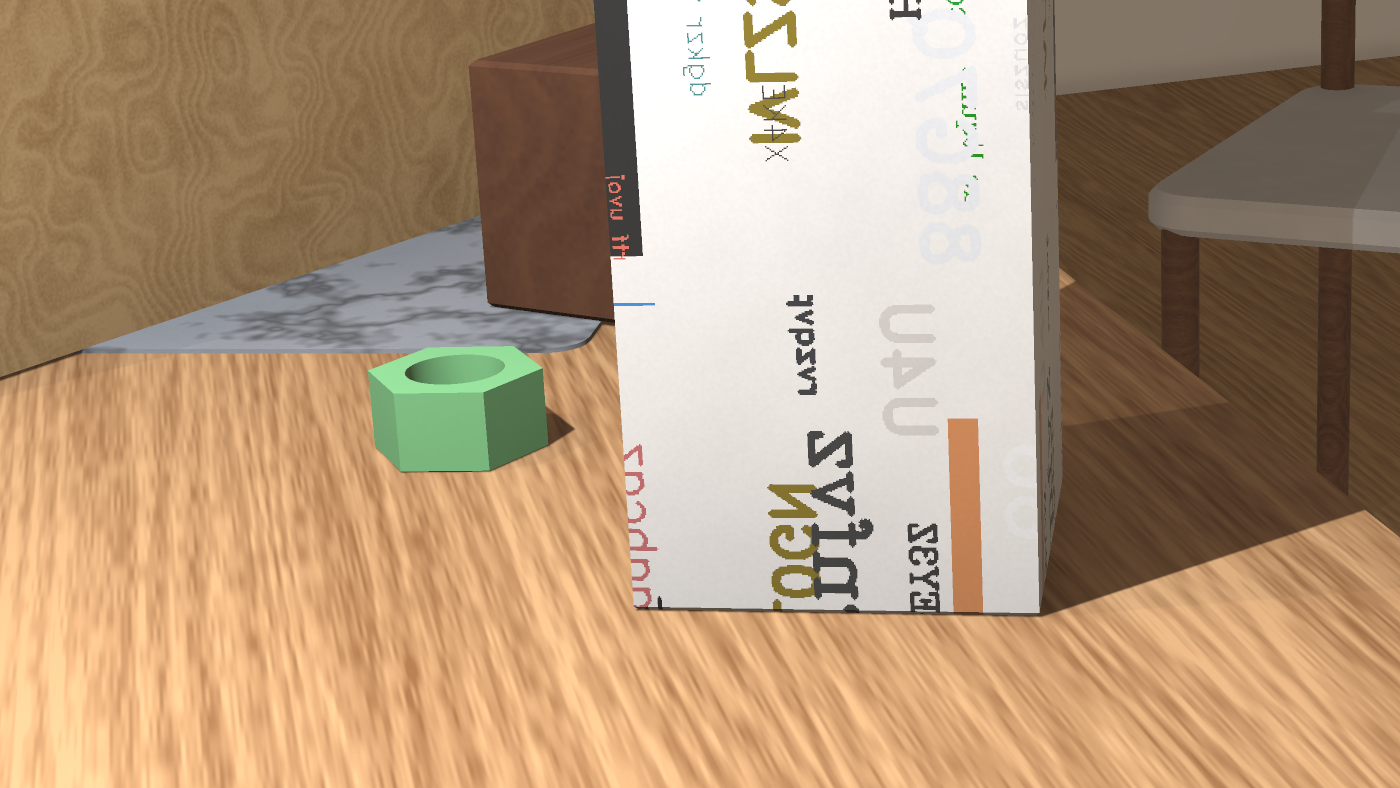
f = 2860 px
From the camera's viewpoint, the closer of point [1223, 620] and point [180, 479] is point [1223, 620].
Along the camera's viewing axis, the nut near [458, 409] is 57.7cm out.
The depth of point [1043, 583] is 50.1cm.
